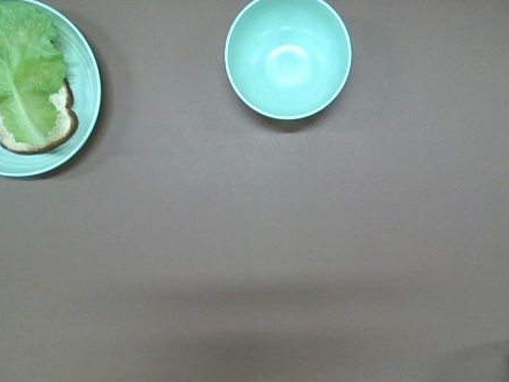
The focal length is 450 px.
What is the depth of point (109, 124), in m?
0.533
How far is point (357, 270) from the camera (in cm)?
55.2
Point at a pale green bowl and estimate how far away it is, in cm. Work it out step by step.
Location: (288, 43)
Edge pixels: (225, 54), (351, 54)
Size in the image = 351 − 225 = 126 px
Physical size ≈ 13.9 cm
Depth = focal length × physical size / size in the image = 450 × 13.9 / 126 = 49.6 cm
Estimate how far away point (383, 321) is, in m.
0.559
